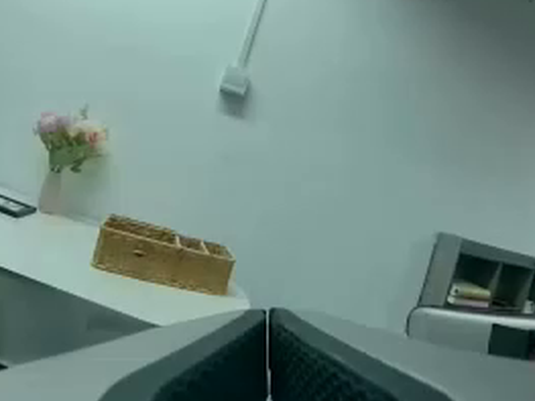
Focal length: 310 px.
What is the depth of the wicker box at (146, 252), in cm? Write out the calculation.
Real size: about 31.4 cm
Edge pixels: (98, 240), (233, 274)
Apparent size = sqrt((233 - 98)^2 + (274 - 240)^2) = 139 px
Depth = focal length * real size / apparent size = 310 * 31.4 / 139 = 70.0 cm
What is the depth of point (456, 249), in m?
1.158
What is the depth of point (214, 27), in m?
1.104
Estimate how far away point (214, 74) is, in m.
1.095
